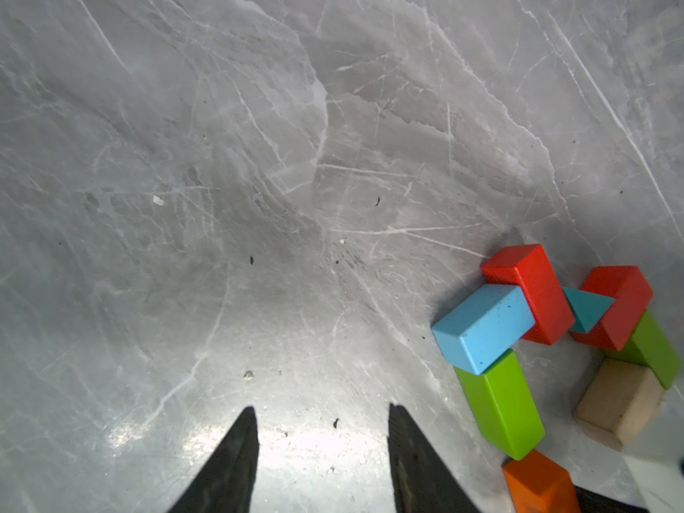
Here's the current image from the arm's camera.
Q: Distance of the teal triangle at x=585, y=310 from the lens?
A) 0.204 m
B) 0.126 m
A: A
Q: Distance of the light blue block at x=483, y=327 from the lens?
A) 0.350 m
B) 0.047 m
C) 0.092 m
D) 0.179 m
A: D
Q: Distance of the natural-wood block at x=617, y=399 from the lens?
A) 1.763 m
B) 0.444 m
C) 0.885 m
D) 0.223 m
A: D
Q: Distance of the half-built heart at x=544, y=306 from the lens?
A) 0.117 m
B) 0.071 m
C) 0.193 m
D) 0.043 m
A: C
